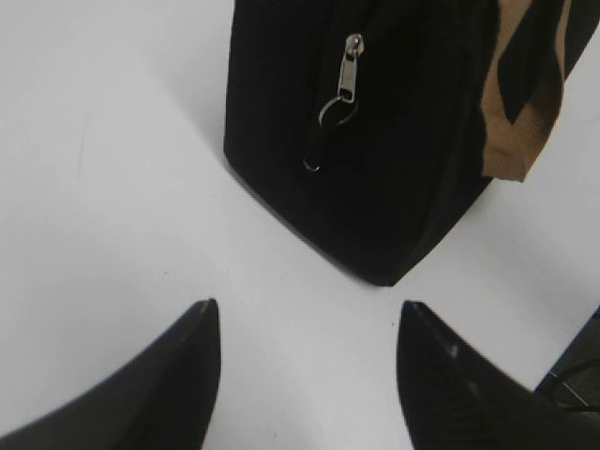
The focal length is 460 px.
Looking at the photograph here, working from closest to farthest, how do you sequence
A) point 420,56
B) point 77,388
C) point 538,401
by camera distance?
point 538,401 → point 420,56 → point 77,388

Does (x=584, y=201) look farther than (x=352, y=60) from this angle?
Yes

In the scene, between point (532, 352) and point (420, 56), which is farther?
point (532, 352)

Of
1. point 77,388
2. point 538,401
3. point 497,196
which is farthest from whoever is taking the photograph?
point 497,196

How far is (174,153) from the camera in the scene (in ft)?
1.173

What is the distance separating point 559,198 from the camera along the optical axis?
0.355 m

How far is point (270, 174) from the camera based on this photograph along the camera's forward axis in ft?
1.012

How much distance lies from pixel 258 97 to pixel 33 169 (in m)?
0.197

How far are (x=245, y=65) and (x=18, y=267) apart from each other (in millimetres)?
206

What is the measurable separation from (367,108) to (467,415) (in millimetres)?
174

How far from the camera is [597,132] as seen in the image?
383mm

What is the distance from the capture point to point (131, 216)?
0.332m

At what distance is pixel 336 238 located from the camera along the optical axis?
11.84 inches

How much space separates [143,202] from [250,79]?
0.440 ft

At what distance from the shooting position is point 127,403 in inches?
2.88

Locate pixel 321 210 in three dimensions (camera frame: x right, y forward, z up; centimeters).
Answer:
(1.3, 29.4, 0.0)

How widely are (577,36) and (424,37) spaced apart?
195mm

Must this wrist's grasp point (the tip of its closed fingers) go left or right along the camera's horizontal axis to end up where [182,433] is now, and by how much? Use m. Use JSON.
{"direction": "left", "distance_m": 0.025}

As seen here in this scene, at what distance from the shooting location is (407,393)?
0.109m

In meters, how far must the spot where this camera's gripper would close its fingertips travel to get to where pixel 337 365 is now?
0.180

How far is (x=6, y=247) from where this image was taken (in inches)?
12.52

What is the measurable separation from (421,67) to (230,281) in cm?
18.5

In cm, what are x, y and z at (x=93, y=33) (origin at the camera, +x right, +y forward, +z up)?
(-18.4, 41.5, 15.7)

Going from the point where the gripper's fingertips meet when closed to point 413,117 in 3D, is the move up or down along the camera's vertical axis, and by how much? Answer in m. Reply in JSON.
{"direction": "up", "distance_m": 0.079}

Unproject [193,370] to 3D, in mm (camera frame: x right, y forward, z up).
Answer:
(-22, 96, -33)

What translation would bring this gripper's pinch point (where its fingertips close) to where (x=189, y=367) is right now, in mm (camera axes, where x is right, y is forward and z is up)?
(-25, -27, 4)

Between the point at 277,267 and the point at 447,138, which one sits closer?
the point at 447,138
